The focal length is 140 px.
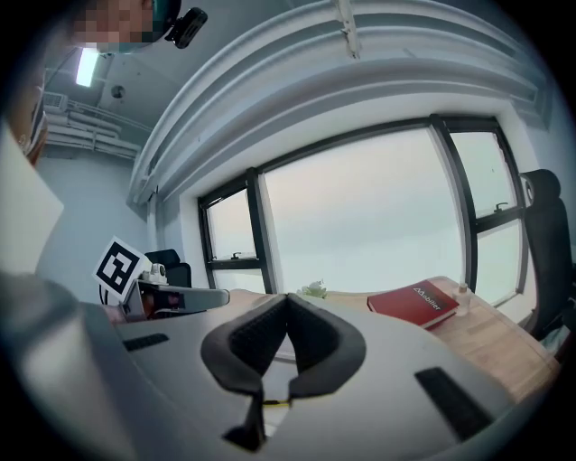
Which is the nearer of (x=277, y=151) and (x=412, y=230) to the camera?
(x=412, y=230)

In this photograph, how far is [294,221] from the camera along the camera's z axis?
3.636 feet

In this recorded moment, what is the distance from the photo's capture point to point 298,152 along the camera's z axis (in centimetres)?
101.0

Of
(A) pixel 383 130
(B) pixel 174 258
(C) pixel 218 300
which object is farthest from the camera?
(B) pixel 174 258

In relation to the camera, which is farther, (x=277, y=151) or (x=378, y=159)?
(x=277, y=151)

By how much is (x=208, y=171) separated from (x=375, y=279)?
5.393 ft

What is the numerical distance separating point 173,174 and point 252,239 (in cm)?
119.7

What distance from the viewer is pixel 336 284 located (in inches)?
38.81

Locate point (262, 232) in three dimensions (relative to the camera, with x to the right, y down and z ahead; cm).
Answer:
(-21.5, 1.9, 112.9)

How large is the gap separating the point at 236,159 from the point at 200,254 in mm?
1172

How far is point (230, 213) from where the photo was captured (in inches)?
54.14

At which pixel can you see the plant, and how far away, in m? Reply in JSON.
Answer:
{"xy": [314, 288], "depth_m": 0.616}

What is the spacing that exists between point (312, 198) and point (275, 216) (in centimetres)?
35.7

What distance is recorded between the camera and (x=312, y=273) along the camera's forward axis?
3.482 feet

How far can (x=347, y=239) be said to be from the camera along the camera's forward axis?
94.2cm

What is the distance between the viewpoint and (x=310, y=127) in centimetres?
76.2

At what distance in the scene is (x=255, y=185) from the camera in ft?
3.796

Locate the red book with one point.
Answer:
[419,302]

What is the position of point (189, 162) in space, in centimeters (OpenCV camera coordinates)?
(-101.1, -69.2, 112.8)
